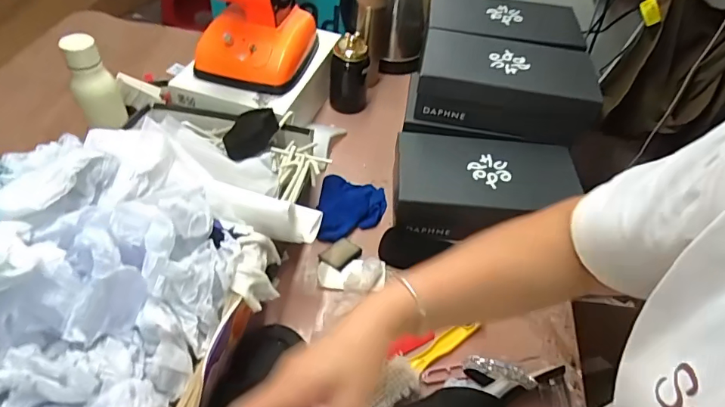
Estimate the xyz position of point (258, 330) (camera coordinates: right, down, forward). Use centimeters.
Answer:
(-13.7, 16.6, 60.4)

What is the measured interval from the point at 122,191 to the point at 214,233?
0.370 ft

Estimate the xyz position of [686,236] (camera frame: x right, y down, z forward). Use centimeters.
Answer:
(19.1, 1.9, 27.1)

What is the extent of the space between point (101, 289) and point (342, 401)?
25.9 centimetres

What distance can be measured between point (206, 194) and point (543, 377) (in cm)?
48.1

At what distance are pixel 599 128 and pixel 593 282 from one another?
2.606ft

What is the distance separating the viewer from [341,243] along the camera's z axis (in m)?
0.736

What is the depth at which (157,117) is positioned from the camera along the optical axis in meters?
0.808

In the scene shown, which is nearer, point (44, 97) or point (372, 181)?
point (372, 181)

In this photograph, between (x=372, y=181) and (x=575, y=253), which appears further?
(x=372, y=181)

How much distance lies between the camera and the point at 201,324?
507 millimetres

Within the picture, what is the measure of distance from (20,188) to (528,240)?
0.487 metres

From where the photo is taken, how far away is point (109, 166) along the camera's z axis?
1.730ft

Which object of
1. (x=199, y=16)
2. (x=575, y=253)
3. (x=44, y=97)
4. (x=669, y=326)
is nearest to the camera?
(x=669, y=326)

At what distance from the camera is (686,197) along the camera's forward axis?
271 mm

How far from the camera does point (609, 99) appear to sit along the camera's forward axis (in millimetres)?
1015

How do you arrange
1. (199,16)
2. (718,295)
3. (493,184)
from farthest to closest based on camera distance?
(199,16)
(493,184)
(718,295)

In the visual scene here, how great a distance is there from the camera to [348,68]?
0.900 meters

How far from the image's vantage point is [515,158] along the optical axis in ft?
2.526

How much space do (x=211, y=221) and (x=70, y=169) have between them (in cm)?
15.4

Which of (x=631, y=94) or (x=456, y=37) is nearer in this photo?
(x=456, y=37)

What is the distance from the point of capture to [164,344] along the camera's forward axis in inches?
18.10

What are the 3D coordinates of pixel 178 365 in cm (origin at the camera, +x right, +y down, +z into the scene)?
(-18.2, 16.0, 45.6)
